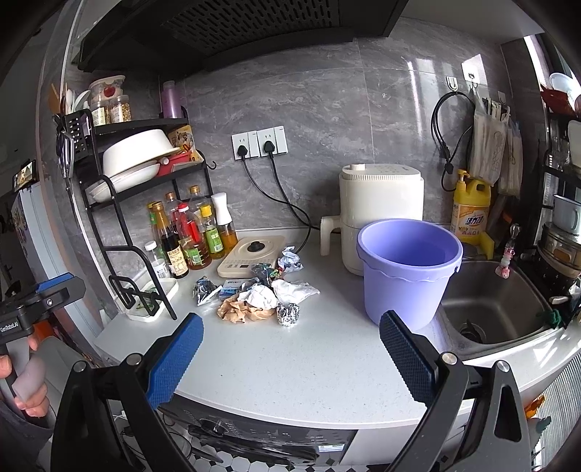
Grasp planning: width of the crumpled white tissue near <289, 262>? 0.058 meters
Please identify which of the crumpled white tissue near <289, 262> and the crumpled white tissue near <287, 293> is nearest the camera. The crumpled white tissue near <287, 293>
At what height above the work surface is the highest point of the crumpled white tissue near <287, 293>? 0.055 meters
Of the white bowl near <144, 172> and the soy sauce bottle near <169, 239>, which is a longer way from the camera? The soy sauce bottle
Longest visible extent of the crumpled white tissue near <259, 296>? 0.074 meters
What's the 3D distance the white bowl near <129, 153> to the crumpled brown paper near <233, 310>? 0.413 meters
